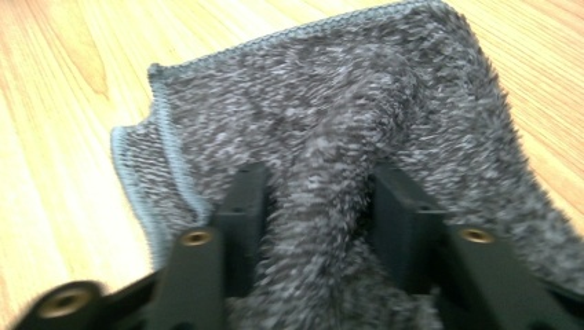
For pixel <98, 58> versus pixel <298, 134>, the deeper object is pixel <98, 58>.
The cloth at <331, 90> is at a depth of 119 mm.
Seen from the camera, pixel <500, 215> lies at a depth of 95 mm.
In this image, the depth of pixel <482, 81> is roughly 124 mm.
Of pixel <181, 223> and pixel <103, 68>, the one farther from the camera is pixel <103, 68>.
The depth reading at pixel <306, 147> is 100 mm.
